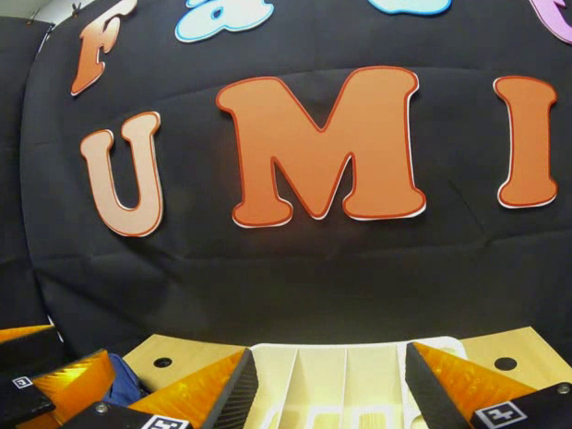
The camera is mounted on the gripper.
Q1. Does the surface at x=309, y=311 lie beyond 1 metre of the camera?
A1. no

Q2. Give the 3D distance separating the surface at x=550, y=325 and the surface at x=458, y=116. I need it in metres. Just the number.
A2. 0.639

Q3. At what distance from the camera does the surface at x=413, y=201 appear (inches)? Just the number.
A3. 18.9

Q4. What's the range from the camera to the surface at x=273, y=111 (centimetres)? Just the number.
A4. 49.7

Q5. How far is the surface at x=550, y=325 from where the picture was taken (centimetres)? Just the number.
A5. 47.0

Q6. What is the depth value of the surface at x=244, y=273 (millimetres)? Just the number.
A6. 597

